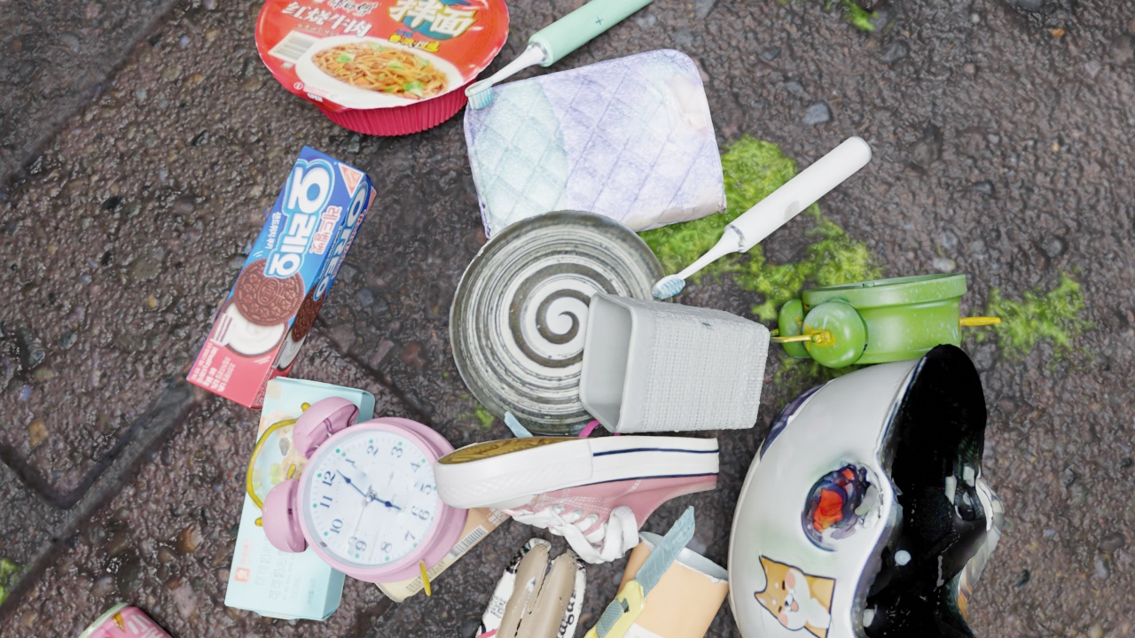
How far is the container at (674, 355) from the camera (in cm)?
60.5
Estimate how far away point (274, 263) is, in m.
0.62
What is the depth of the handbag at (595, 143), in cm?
65.3
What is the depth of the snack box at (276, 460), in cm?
62.7
